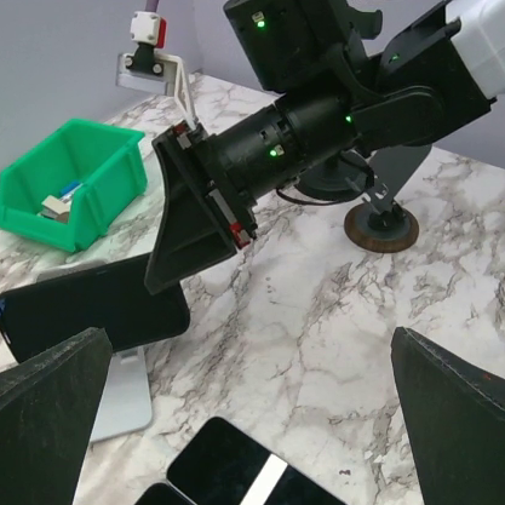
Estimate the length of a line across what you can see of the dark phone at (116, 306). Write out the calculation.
Physical size ≈ 14.7 cm
Edges: (4, 336), (181, 289)
Apparent size = sqrt((181 - 4)^2 + (336 - 289)^2) = 183 px
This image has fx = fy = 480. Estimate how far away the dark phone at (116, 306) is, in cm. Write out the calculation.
Depth = focal length * physical size / apparent size = 480 * 14.7 / 183 = 38.6 cm
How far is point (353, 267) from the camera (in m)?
0.560
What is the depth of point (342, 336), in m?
0.494
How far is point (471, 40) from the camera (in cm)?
27.2
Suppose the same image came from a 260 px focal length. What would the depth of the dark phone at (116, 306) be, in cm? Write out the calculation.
Depth = focal length * physical size / apparent size = 260 * 14.7 / 183 = 20.9 cm
